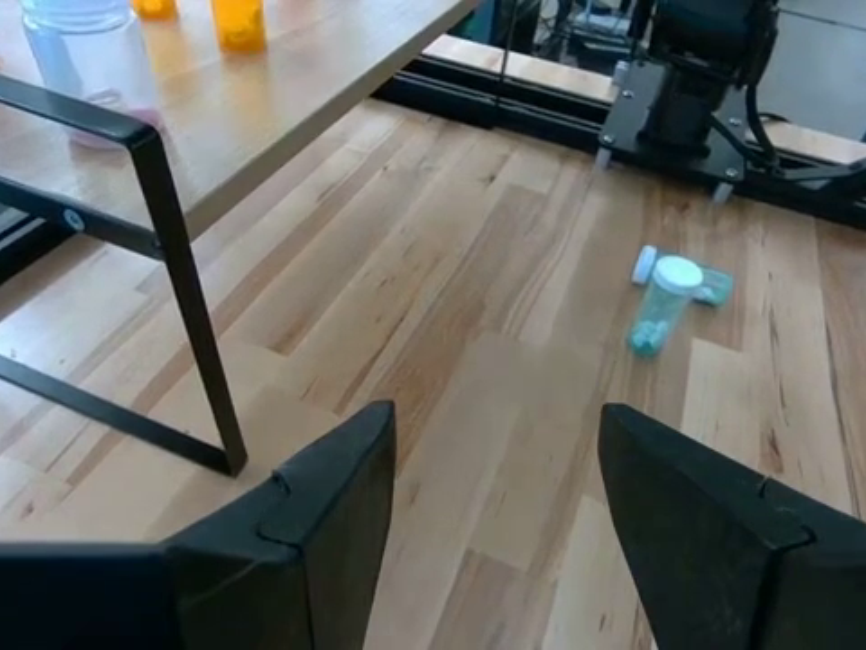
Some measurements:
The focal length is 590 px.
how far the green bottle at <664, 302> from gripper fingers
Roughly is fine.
About 26 centimeters.
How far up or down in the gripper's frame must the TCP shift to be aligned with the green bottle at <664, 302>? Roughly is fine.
4 centimeters down.
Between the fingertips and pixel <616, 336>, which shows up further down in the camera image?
The fingertips.
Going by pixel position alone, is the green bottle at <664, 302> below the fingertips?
No.
